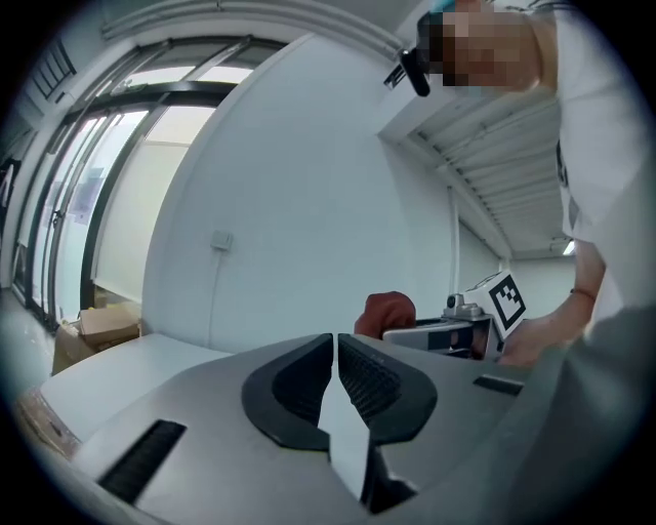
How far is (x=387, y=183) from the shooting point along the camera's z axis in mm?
1068

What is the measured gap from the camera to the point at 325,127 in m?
0.887

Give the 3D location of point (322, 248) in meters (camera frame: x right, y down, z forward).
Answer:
(-0.042, -0.068, 0.828)

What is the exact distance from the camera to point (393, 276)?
101.9 centimetres

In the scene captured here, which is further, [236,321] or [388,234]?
[388,234]

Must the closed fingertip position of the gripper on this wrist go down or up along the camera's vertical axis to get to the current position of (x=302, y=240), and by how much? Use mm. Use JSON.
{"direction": "up", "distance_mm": 161}

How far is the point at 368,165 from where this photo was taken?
39.53 inches

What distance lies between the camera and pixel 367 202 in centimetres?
97.2

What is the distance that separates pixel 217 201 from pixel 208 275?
360 mm

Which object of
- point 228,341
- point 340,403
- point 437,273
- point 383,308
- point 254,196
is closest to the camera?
point 383,308

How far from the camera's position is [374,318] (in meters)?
0.181

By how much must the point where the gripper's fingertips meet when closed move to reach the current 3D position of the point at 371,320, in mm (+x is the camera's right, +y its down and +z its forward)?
(44, 21, 71)

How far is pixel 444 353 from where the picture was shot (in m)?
0.133

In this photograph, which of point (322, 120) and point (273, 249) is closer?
point (273, 249)

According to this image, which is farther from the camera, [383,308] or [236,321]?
[236,321]

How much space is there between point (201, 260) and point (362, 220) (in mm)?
908

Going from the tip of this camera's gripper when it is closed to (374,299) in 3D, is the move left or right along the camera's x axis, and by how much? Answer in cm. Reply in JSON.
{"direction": "right", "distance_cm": 5.4}

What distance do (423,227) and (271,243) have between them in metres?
1.230

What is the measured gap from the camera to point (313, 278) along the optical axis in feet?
2.605

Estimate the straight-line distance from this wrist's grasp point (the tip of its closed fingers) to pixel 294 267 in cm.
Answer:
67.9

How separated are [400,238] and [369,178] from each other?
0.484m

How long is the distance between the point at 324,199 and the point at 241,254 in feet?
1.765

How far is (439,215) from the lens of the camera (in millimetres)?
1354

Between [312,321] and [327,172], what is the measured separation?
2.849 feet

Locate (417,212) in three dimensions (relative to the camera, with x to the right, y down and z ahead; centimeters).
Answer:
(75.4, -41.7, 119.3)

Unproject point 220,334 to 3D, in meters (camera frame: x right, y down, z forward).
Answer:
(-0.512, 0.347, 0.595)

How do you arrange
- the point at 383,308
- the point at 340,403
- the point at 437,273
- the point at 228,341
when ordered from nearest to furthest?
the point at 383,308
the point at 340,403
the point at 228,341
the point at 437,273
